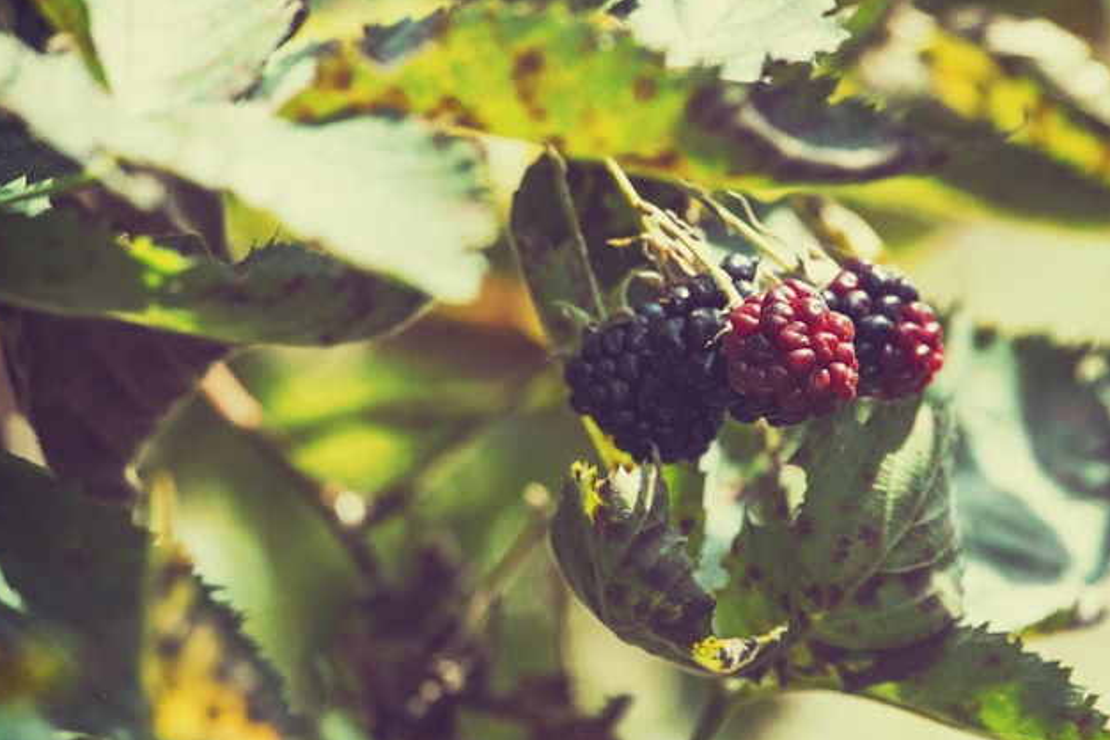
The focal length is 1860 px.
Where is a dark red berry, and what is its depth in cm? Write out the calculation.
Pixel: (789, 355)
Edges: (772, 288), (804, 419)
Span in the image = sqrt((804 - 772)^2 + (419 - 288)^2) = 135 px
True span ≈ 1.6 cm
Distance from the camera = focal length * true span / span in the image = 1860 * 1.6 / 135 = 22.0 cm
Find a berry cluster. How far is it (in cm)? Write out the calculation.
Pixel: (752, 357)
Edges: (568, 389), (937, 322)
Span in the image = sqrt((937 - 568)^2 + (389 - 322)^2) = 375 px
True span ≈ 4.4 cm
Distance from the camera = focal length * true span / span in the image = 1860 * 4.4 / 375 = 21.8 cm
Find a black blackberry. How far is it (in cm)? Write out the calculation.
Pixel: (660, 370)
Edges: (612, 439), (740, 258)
Span in the image = sqrt((740 - 612)^2 + (439 - 258)^2) = 222 px
True span ≈ 2.6 cm
Distance from the camera = focal length * true span / span in the image = 1860 * 2.6 / 222 = 21.8 cm
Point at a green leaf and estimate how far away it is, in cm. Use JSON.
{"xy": [1086, 739], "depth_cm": 21.7}
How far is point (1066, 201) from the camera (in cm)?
33.1
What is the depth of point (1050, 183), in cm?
32.6
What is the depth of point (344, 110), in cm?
20.0
